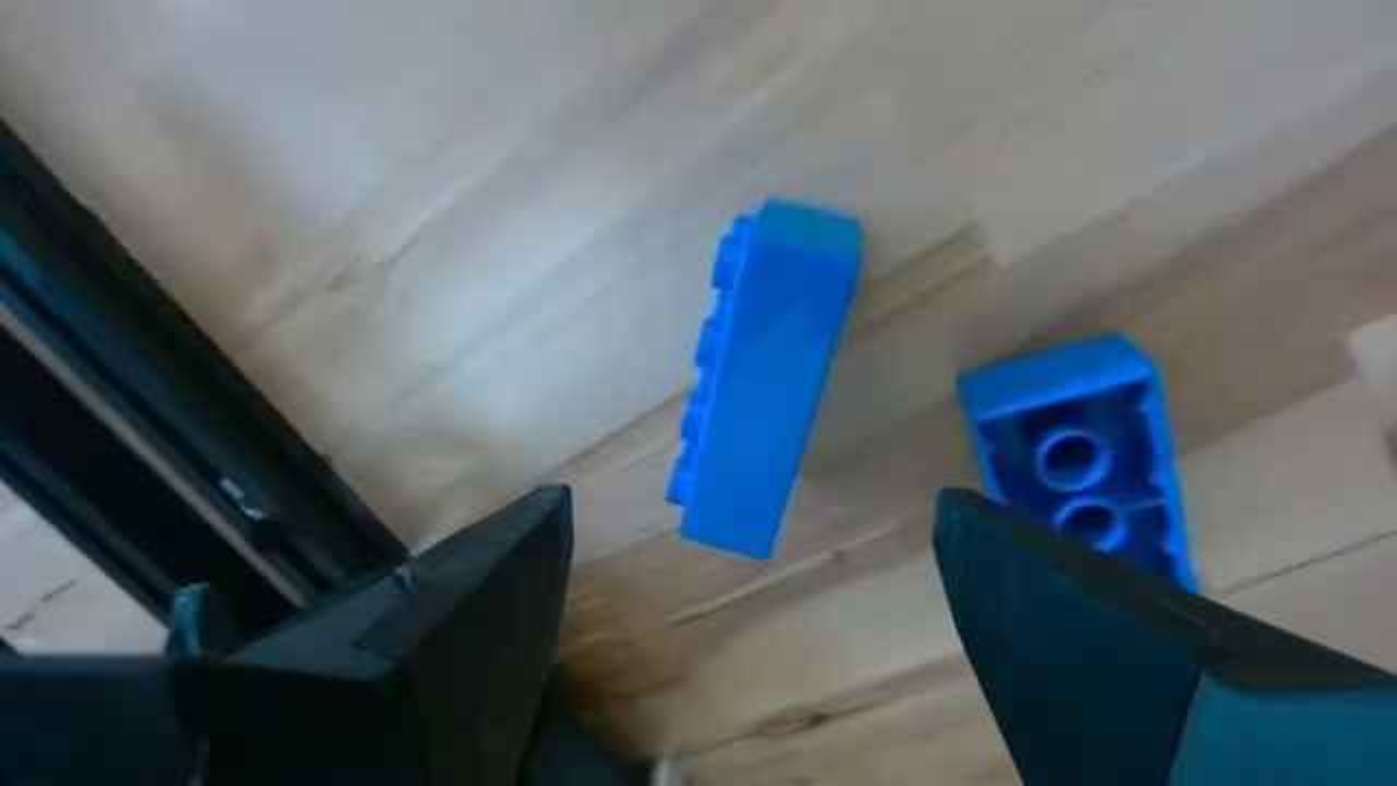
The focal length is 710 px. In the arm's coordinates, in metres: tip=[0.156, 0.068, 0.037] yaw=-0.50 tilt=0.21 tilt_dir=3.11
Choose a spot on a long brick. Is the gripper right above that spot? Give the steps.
Long brick: pixel (765, 376)
Going straight down, the gripper lands at: (781, 456)
Offset right in the picture ≈ -0.004 m
Offset up in the picture ≈ 0.015 m
Picture right, in the arm's axes = (cos(yaw), sin(yaw)) = (cos(-0.50), sin(-0.50)) = (0.878, -0.479)
Picture up, in the arm's axes = (-sin(yaw), cos(yaw)) = (0.479, 0.878)
Move = offset right × picture right + offset up × picture up = -0.004 × (0.878, -0.479) + 0.015 × (0.479, 0.878) = (0.004, 0.015) m
Goal = tip + move = (0.156, 0.068) + (0.004, 0.015) = (0.160, 0.083) m
Distance to move = √(0.004² + 0.015²) = 0.016 m
Lined up (within 0.02 m)? 0.016 < 0.02, so yes
